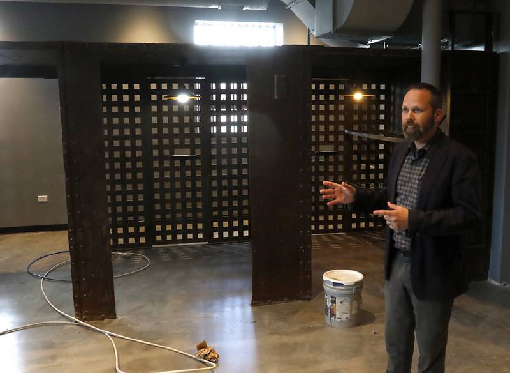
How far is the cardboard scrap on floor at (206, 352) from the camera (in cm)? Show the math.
Endpoints: (197, 344), (218, 362)
Physical span ≈ 16.6 cm
Span in the image = √((218 - 197)² + (362 - 344)²) = 28 px
Focal length ≈ 480 px
Distance = focal length × physical span / span in the image = 480 × 16.6 / 28 = 284.6 cm
